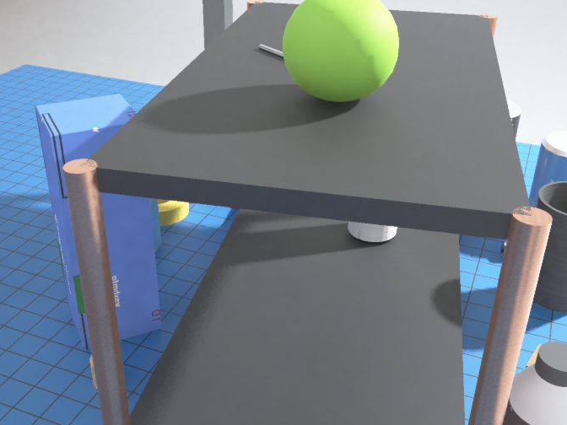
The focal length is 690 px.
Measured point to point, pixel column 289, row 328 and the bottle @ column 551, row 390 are 24 centimetres apart.
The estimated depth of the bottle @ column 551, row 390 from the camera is 45 centimetres.
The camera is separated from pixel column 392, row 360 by 59 centimetres.
